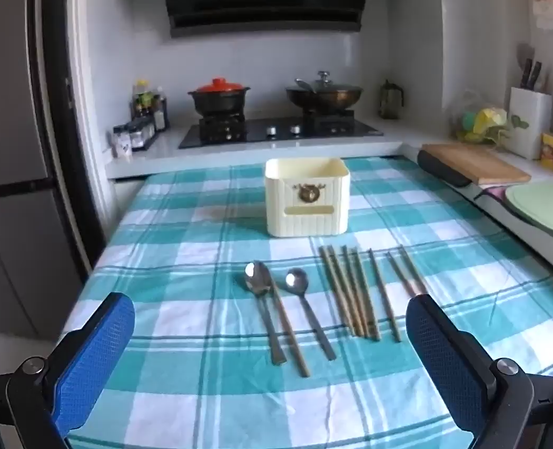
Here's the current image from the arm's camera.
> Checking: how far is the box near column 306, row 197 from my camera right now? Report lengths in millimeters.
613 mm.
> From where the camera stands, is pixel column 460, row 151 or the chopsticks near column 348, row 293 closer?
The chopsticks near column 348, row 293.
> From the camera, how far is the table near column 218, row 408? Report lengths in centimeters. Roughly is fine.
32 cm.
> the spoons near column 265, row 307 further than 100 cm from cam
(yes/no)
No.
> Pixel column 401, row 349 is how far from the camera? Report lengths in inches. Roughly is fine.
15 in.
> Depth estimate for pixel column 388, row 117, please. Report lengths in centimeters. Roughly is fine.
149 cm.
